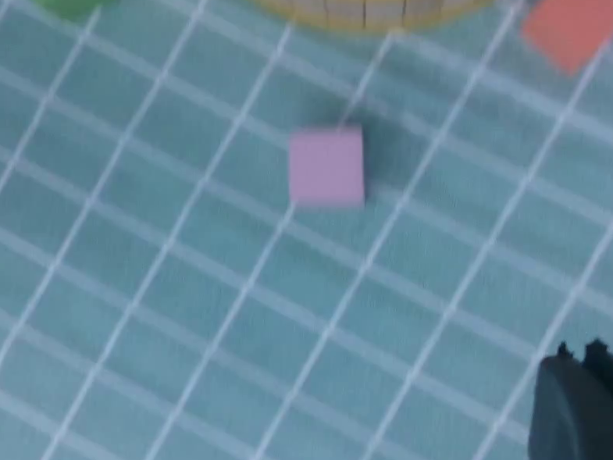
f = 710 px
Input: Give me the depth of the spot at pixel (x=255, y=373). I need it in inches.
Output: about 14.8 inches
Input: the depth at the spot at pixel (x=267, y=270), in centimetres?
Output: about 38.6 centimetres
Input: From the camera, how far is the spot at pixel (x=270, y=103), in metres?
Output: about 0.396 metres
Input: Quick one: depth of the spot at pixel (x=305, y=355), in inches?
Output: about 14.5 inches
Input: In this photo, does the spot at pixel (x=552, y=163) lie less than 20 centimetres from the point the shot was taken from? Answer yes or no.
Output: no
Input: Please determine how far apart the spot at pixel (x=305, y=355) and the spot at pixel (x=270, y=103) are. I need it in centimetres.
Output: about 14.1 centimetres
